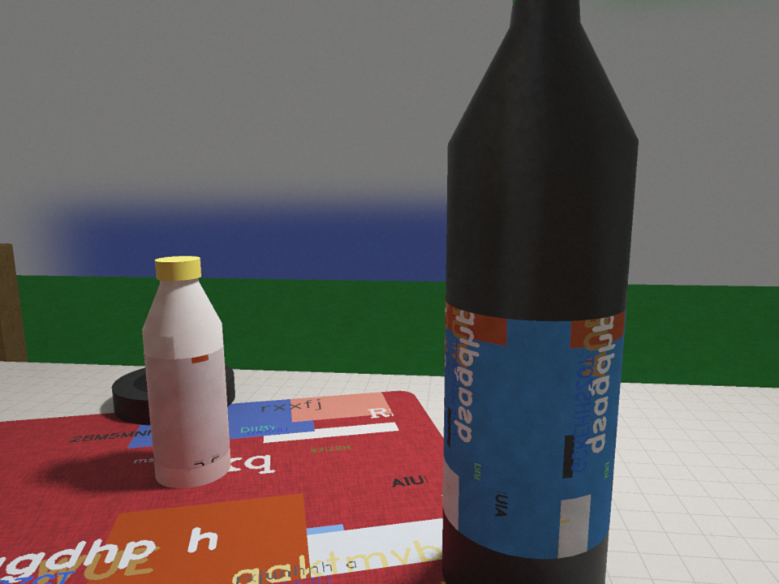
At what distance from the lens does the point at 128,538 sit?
0.350 m

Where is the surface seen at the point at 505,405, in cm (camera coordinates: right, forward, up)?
(5.2, 25.8, -5.1)

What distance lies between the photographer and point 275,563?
32.6 cm

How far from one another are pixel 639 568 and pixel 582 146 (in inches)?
9.49

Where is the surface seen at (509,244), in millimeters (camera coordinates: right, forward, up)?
(52, 244, 20)

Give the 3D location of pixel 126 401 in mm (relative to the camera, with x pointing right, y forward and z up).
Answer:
(-238, 514, -99)

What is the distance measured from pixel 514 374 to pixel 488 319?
27 mm

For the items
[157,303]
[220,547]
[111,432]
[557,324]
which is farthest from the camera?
[111,432]

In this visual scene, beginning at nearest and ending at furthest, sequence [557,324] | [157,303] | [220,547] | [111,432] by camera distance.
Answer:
[557,324]
[220,547]
[157,303]
[111,432]

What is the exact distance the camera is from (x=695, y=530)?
354 millimetres

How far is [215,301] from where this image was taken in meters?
4.044

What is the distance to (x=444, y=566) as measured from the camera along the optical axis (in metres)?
0.310

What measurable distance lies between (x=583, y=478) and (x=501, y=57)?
0.196 m

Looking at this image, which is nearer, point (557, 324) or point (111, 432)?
point (557, 324)

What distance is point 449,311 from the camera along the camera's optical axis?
0.921 feet

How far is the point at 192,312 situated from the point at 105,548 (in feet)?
0.502

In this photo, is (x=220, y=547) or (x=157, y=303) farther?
(x=157, y=303)

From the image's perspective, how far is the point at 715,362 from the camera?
8.597 feet

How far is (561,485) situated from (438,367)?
2342mm

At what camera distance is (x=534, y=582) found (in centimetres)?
27.0

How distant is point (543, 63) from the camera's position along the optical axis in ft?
0.792

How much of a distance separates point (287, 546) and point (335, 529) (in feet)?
0.105
